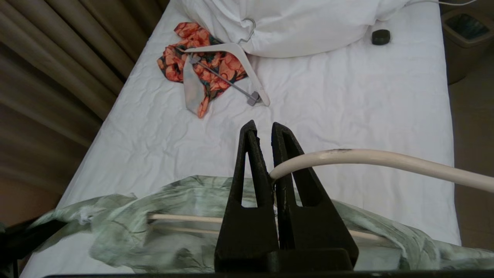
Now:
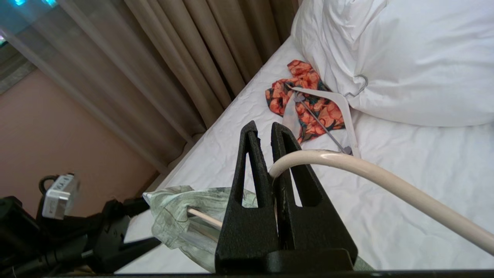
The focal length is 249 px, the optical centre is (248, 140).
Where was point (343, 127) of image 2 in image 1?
[246, 75]
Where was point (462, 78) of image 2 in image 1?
out of view
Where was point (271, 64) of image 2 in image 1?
[157, 34]
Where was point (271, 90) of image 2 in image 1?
[162, 58]
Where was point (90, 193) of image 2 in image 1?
out of view
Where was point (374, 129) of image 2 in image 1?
[273, 70]
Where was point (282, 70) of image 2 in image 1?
[170, 36]
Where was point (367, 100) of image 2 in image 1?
[259, 41]
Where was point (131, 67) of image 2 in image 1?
out of view
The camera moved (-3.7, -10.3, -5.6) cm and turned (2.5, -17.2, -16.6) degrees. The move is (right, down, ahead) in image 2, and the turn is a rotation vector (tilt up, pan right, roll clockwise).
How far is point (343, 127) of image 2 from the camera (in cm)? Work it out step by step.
In image 1: (246, 75)
Lens distortion: small
Corrected for the turn = (246, 75) rotated by (-2.5, 17.2, 16.6) degrees = (340, 97)
Disparity in y = 97 - 127 = -30 px
Pixels from centre = 97 - 140 = -43 px
Depth = (focal length × move down - pixels from centre × move ahead) / disparity = (249 × (-10.3) - (-43) × (-5.6)) / (-30) = (-2564.7 - 240.8) / (-30) = -2805.5 / (-30) = 93.5 cm
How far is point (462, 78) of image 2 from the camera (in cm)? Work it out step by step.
In image 1: out of view, so can't triangulate
Depth ≈ 67.0 cm
